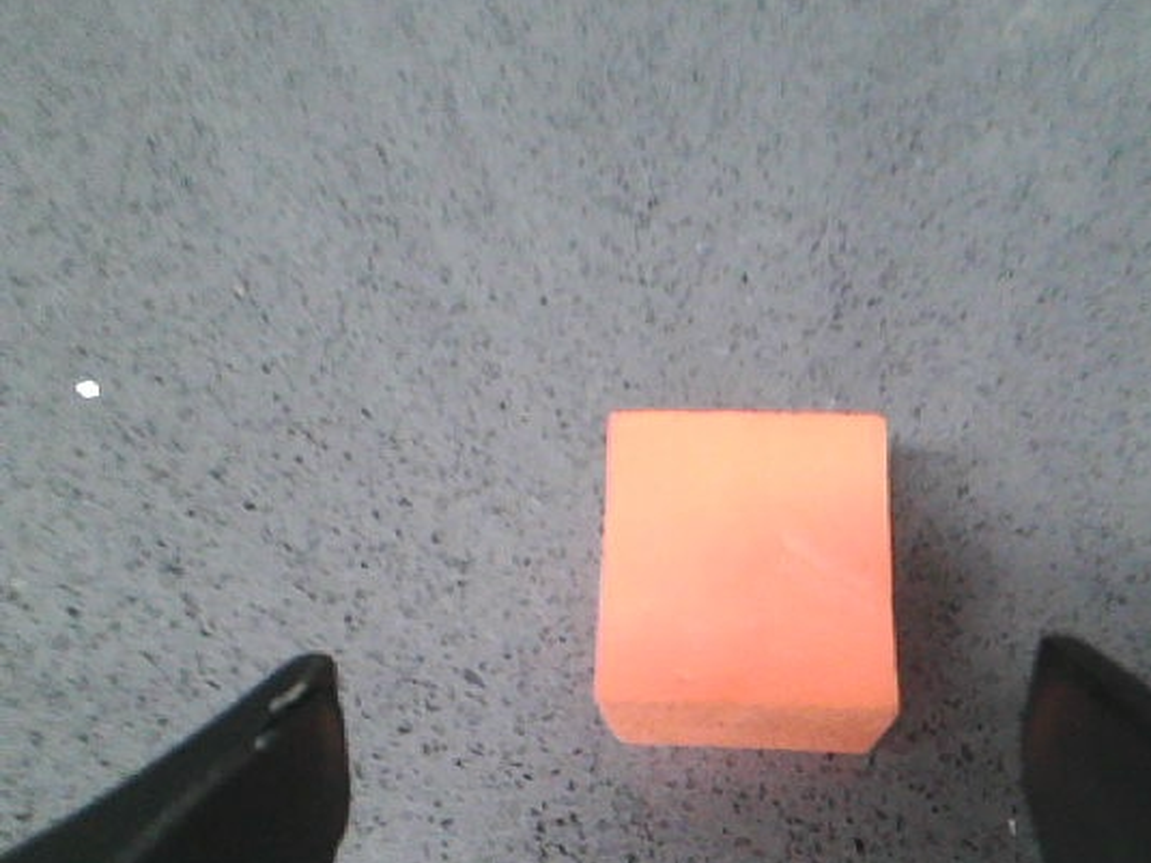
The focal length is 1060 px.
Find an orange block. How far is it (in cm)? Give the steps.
Pixel: (747, 569)
Endpoints: (602, 578), (890, 583)
Size in pixels = √((890 - 602)² + (583 - 578)²) = 288 px
Real size ≈ 5.7 cm
Distance = focal length × real size / size in pixels = 1060 × 5.7 / 288 = 21.0 cm
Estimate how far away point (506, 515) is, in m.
0.283
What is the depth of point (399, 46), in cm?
35.8
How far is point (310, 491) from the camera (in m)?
0.288
